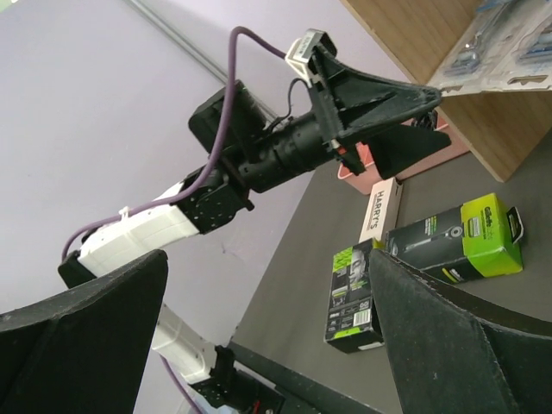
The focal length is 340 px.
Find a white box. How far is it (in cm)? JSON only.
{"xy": [380, 220], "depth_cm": 66.1}
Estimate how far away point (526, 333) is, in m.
0.062
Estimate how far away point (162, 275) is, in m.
0.142
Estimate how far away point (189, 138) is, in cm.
102.4
